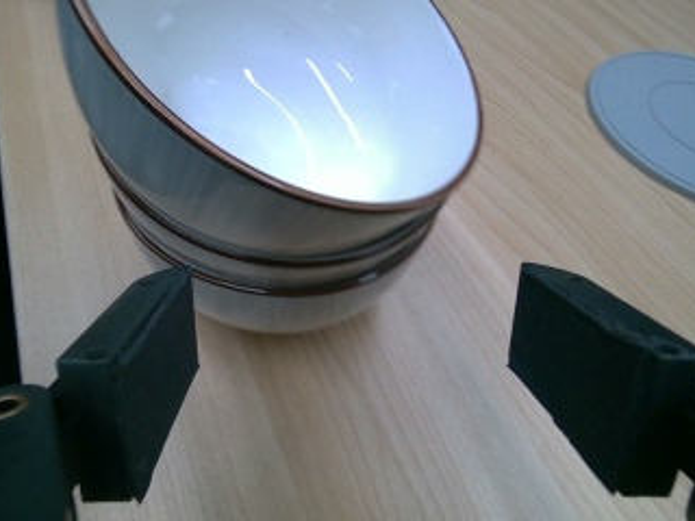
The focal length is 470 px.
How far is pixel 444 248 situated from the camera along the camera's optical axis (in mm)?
236

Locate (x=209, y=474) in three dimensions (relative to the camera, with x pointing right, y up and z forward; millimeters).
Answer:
(-49, -76, 163)

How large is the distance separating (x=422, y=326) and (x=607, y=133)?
0.194 metres

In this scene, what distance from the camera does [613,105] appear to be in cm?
32.1

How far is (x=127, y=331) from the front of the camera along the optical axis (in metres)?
0.068

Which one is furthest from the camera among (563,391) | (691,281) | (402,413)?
(691,281)

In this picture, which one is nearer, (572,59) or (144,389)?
(144,389)

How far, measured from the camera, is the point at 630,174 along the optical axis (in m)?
0.291

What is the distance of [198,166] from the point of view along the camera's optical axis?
10.4 centimetres

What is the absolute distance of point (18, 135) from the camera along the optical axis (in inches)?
9.28

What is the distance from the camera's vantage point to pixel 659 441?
7.1cm

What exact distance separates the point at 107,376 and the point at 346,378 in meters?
0.138

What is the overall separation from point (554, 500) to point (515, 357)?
4.33 inches

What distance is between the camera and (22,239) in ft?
0.663

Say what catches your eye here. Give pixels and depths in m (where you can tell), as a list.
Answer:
- plate [691, 124]: 0.319 m
- top bowl [289, 120]

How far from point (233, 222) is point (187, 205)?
12mm

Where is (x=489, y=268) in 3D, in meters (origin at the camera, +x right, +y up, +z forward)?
(0.068, -0.004, 0.234)
